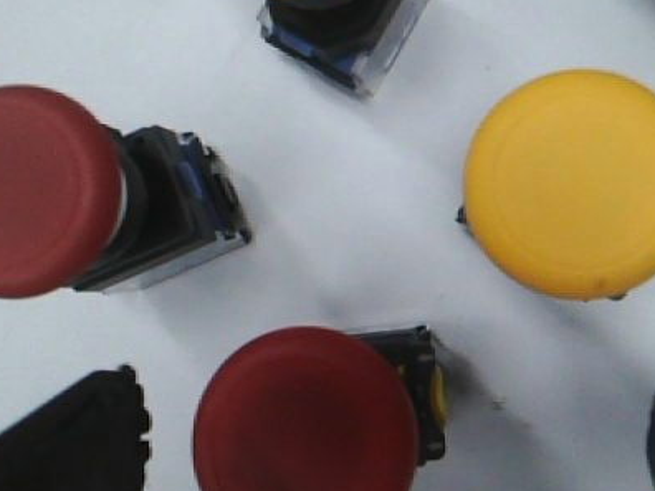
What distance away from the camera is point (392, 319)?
207 millimetres

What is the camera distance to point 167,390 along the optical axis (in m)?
0.218

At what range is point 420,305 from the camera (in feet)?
0.676

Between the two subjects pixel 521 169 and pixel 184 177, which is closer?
pixel 521 169

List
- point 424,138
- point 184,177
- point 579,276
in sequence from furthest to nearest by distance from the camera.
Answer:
point 424,138 → point 184,177 → point 579,276

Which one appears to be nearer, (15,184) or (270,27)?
(15,184)

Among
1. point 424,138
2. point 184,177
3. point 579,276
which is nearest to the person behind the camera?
point 579,276

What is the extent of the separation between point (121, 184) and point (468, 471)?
11.2cm

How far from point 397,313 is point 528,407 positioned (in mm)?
40

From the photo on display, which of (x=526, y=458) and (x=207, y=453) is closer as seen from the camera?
(x=207, y=453)

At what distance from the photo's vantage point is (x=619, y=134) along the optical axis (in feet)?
0.416

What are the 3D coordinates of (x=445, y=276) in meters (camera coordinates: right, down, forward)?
(0.030, 0.008, 0.205)

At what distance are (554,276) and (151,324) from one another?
12.5cm

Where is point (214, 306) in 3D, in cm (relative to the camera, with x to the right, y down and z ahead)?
(-3.0, 1.6, 21.7)

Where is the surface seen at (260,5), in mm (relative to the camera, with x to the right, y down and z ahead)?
(-18, -64, 219)

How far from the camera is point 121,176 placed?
150 millimetres

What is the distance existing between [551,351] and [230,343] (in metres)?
0.083

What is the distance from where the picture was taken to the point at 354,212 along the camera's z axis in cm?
21.1

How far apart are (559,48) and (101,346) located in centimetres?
14.3

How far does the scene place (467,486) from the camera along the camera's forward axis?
0.201 meters

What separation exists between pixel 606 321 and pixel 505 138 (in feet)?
0.280

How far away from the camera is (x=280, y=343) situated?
138 mm

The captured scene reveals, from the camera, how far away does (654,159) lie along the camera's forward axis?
125 mm
